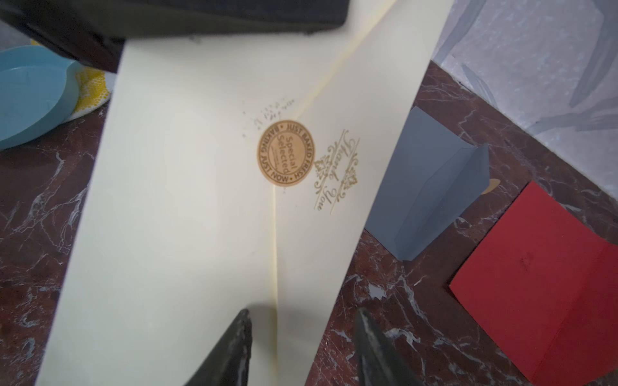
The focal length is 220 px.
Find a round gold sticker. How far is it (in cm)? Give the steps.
Location: (286, 149)
Edges: (258, 145), (313, 161)
Size in pixels = √((313 - 258)² + (161 - 145)²) = 57 px
Actual size ≈ 2.3 cm
Distance from the camera = focal length · actual size / size in pixels = 220 · 2.3 / 57 = 8.9 cm
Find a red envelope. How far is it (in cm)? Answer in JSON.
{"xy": [535, 283], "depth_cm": 26.2}
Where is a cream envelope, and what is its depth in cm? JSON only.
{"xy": [198, 243], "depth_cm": 8.3}
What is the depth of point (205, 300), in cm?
9.0
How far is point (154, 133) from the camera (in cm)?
7.3
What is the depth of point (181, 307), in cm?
8.8
